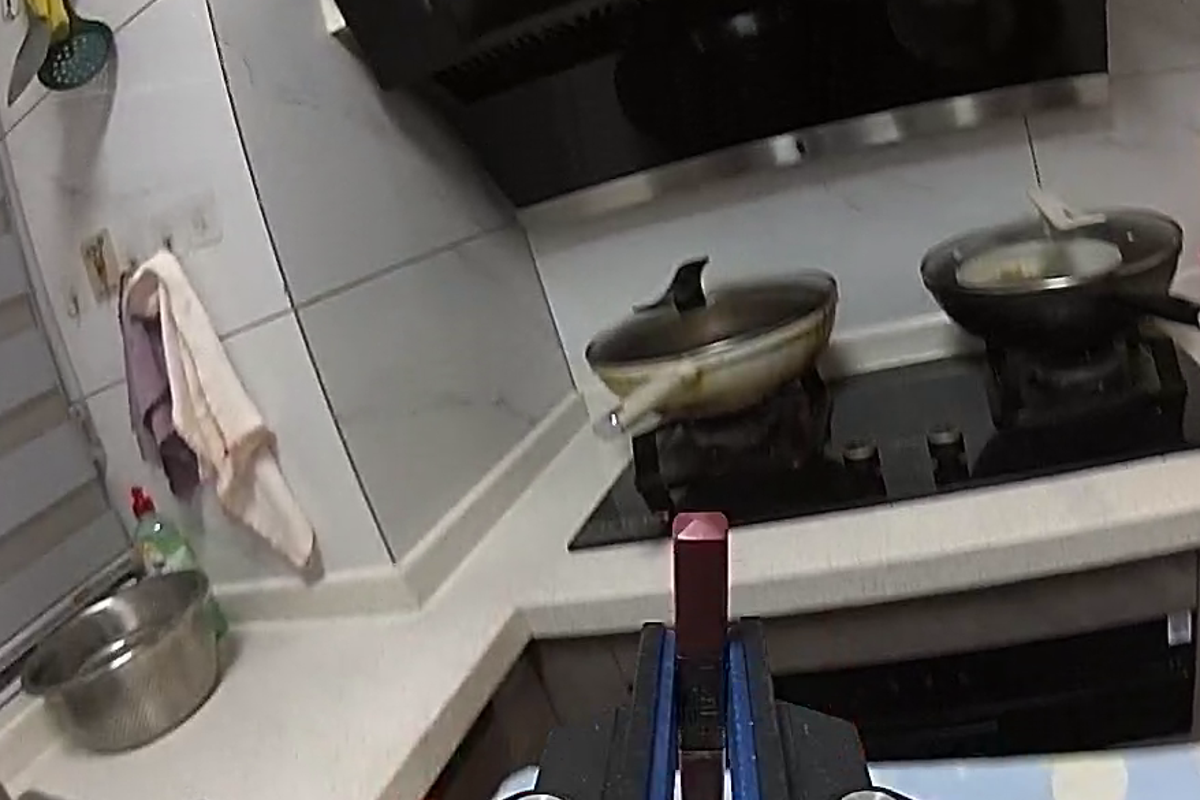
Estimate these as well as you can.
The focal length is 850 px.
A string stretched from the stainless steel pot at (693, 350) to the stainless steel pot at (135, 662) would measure 70.3 cm.
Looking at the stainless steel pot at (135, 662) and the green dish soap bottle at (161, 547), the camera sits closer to the stainless steel pot.
